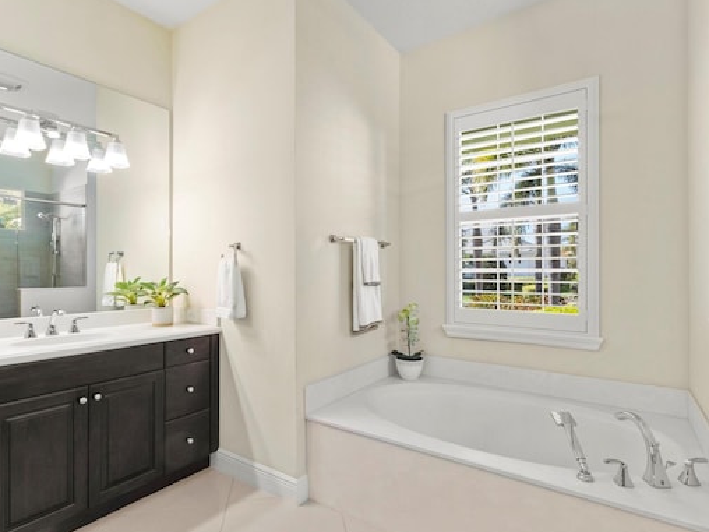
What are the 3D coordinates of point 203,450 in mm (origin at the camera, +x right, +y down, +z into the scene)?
(-870, 1057, 2302)

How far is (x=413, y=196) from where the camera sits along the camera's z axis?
9.31 ft

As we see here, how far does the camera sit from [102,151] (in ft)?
7.91

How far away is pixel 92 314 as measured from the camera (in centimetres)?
234

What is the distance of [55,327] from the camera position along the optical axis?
2137mm

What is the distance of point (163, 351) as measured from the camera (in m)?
2.12

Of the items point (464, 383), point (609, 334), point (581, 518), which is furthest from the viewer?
point (464, 383)

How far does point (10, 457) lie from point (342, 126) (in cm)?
219

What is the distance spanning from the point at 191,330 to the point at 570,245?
2.19 m

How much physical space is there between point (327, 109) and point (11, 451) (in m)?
2.13

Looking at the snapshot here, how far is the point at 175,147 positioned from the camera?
106 inches

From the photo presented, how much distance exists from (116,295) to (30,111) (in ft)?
3.51

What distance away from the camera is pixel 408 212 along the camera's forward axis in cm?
286

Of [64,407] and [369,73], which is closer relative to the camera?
[64,407]

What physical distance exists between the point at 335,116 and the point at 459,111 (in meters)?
0.86

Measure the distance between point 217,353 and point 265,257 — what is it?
69 cm

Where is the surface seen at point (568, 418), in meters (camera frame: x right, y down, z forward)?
(0.87, 0.62, 1.63)

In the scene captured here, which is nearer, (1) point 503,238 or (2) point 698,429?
(2) point 698,429

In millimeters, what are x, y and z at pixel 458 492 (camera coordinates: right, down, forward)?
(423, 921, 1637)

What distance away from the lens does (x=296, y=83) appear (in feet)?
6.75

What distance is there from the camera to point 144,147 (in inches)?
101

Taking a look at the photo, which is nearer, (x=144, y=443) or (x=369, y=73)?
(x=144, y=443)

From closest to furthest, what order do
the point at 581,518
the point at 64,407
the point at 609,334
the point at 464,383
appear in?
1. the point at 581,518
2. the point at 64,407
3. the point at 609,334
4. the point at 464,383
